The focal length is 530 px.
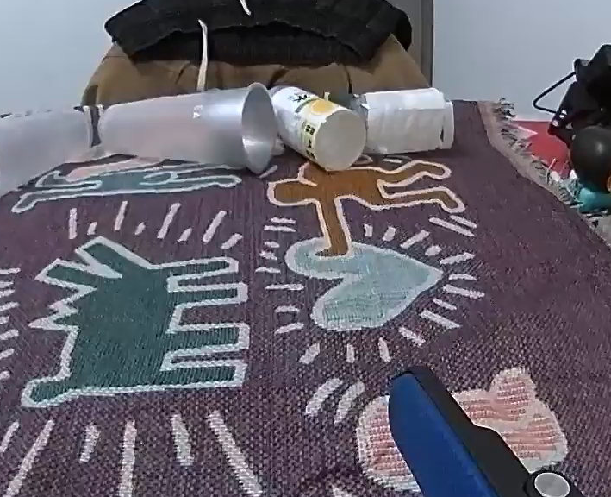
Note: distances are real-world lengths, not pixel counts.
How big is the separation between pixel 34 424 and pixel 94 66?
1764 millimetres

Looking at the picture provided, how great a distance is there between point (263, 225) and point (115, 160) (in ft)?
0.74

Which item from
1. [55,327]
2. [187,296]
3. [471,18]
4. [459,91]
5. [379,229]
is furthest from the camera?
[459,91]

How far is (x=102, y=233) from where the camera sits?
417 millimetres

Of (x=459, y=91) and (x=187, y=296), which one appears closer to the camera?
(x=187, y=296)

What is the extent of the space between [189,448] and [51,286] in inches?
7.16

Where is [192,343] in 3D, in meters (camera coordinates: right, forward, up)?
(-0.066, 0.307, -0.057)

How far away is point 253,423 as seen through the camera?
0.845 feet

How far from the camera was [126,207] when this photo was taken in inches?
17.91

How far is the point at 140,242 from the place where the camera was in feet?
1.32

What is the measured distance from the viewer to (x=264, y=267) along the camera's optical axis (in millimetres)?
381

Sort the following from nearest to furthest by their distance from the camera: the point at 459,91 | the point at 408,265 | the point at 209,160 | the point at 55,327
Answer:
the point at 55,327, the point at 408,265, the point at 209,160, the point at 459,91

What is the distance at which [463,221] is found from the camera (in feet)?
1.43

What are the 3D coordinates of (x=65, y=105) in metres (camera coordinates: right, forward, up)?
(-0.878, 1.775, 0.535)

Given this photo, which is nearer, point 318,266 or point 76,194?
point 318,266

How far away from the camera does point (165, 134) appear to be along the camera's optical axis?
1.720 feet

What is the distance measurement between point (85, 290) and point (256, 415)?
16.5 cm

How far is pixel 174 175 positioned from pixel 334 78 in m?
0.35

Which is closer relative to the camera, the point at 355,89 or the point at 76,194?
the point at 76,194

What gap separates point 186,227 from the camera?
1.395 ft

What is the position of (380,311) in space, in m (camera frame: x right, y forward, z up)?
(0.049, 0.336, -0.039)

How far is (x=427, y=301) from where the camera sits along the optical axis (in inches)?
13.45
